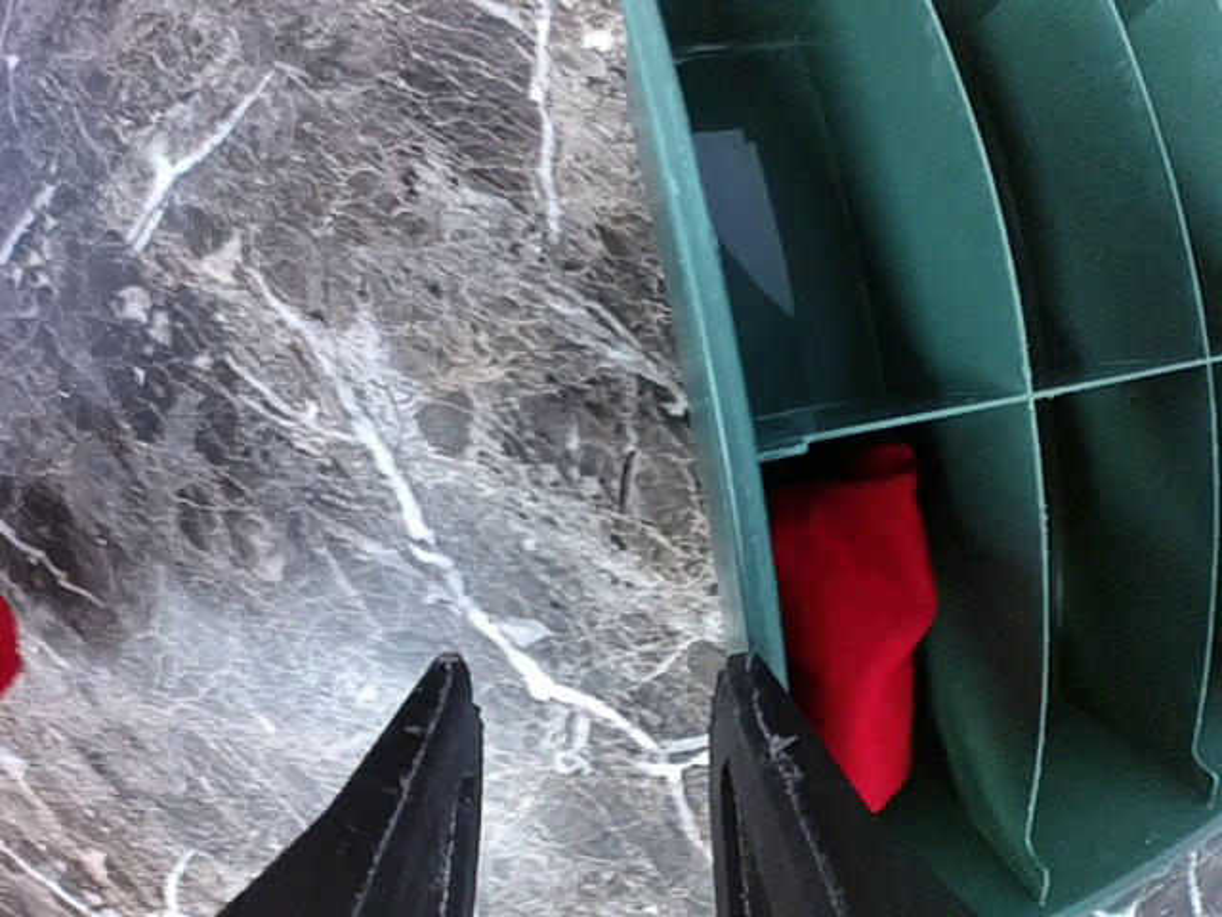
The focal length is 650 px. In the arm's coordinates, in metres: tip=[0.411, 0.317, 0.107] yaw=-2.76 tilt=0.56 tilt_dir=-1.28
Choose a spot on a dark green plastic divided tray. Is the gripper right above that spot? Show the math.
Dark green plastic divided tray: at (940, 214)
Going straight down, the gripper lands at: (583, 557)
Gap right in the picture ≈ 0.077 m
Gap up in the picture ≈ 0.082 m
Picture right, in the arm's axes = (cos(yaw), sin(yaw)) = (cos(-2.76), sin(-2.76)) = (-0.928, -0.372)
Picture up, in the arm's axes = (-sin(yaw), cos(yaw)) = (0.372, -0.928)
Move = gap right · picture right + gap up · picture up = 0.077 · (-0.928, -0.372) + 0.082 · (0.372, -0.928) = (-0.041, -0.105) m
New position = tip + move = (0.411, 0.317) + (-0.041, -0.105) = (0.370, 0.212) m
Distance to move = √((-0.041)² + (-0.105)²) = 0.113 m
Lined up (within 0.02 m)? 0.113 ≥ 0.02, so no
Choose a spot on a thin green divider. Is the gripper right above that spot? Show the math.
Thin green divider: at (1020, 42)
Going straight down, the gripper lands at: (583, 557)
Gap right in the picture ≈ 0.130 m
Gap up in the picture ≈ 0.153 m
Picture right, in the arm's axes = (cos(yaw), sin(yaw)) = (cos(-2.76), sin(-2.76)) = (-0.928, -0.372)
Picture up, in the arm's axes = (-sin(yaw), cos(yaw)) = (0.372, -0.928)
Move = gap right · picture right + gap up · picture up = 0.130 · (-0.928, -0.372) + 0.153 · (0.372, -0.928) = (-0.064, -0.190) m
New position = tip + move = (0.411, 0.317) + (-0.064, -0.190) = (0.347, 0.127) m
Distance to move = √((-0.064)² + (-0.190)²) = 0.200 m
Lined up (within 0.02 m)? 0.200 ≥ 0.02, so no
